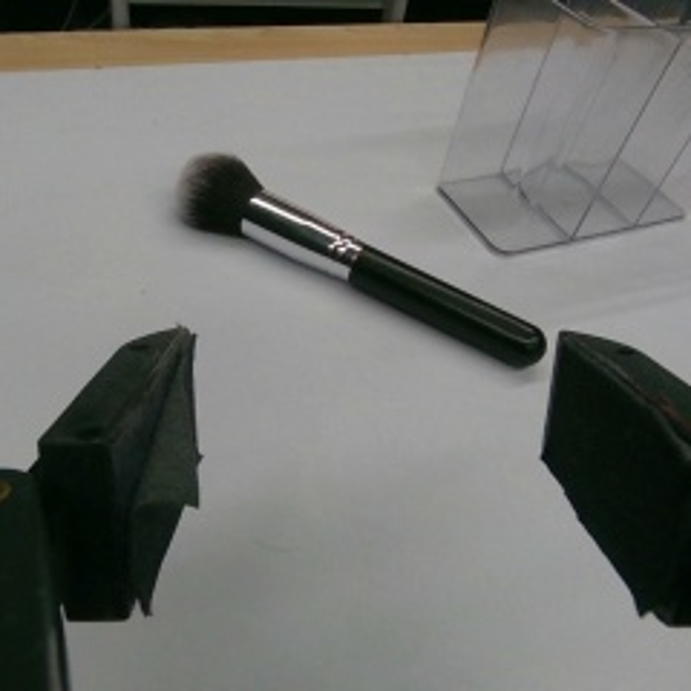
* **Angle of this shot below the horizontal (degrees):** 46
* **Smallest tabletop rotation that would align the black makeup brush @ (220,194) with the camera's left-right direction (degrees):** 24
